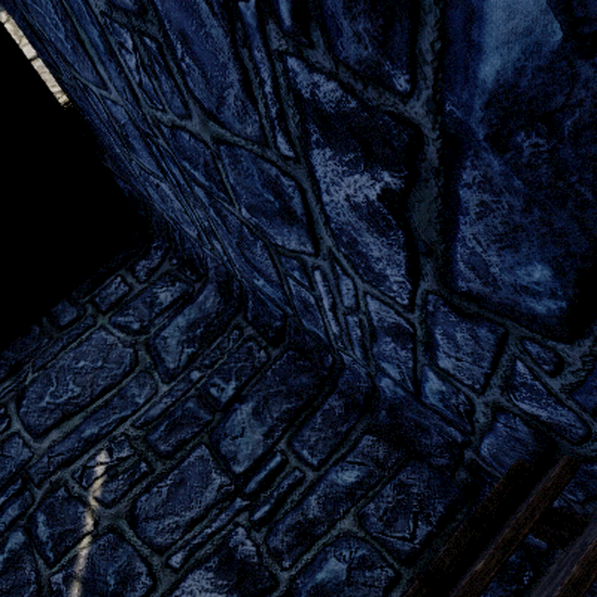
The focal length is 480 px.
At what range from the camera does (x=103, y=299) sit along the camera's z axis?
5489mm

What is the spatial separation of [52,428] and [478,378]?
424cm

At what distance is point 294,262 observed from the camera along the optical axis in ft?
10.1

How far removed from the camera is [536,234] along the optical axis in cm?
135

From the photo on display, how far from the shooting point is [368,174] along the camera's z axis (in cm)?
178

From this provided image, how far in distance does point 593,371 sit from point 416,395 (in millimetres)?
1624

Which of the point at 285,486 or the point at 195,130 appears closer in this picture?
the point at 195,130

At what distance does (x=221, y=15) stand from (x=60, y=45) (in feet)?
7.89

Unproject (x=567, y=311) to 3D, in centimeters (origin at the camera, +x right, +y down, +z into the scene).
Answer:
(83, 5, 146)

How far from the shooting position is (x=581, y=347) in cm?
153

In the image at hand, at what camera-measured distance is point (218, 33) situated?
1895 mm

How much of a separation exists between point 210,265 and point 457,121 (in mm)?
3968

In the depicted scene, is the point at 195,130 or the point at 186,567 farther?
the point at 186,567

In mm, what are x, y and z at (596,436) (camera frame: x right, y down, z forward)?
(1177, 552, 1816)

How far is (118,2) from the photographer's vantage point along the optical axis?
2.37 m

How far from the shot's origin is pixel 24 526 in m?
4.21

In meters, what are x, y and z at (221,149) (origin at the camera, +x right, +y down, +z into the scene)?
(-0.42, -0.79, 2.68)

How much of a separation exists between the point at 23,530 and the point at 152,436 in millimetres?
1405

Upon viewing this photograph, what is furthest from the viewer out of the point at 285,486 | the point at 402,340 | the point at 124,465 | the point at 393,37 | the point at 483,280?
the point at 124,465

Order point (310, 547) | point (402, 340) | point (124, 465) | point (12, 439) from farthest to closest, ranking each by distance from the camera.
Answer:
point (12, 439), point (124, 465), point (310, 547), point (402, 340)

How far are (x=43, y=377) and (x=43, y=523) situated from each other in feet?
5.06

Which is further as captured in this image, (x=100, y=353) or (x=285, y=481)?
(x=100, y=353)

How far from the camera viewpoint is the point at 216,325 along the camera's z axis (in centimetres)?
497
